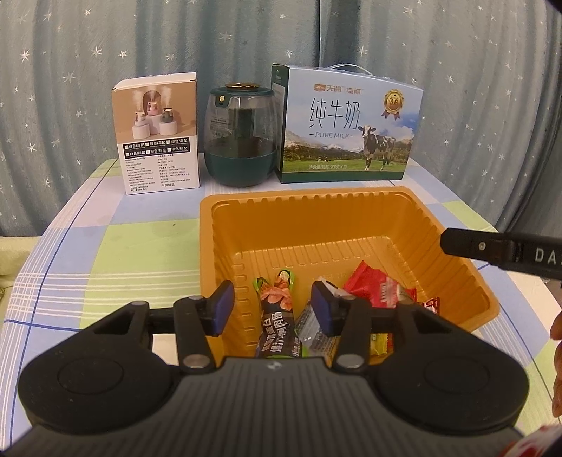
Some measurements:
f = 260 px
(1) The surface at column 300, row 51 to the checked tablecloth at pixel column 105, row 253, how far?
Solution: 50.4 cm
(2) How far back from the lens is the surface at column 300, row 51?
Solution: 45.4 cm
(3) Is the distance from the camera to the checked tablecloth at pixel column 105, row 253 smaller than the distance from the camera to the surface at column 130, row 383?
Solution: Nope
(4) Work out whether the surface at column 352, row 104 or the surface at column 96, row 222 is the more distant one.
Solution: The surface at column 352, row 104
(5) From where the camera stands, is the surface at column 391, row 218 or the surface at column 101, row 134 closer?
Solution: The surface at column 391, row 218
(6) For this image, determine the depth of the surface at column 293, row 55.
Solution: 45.5 cm
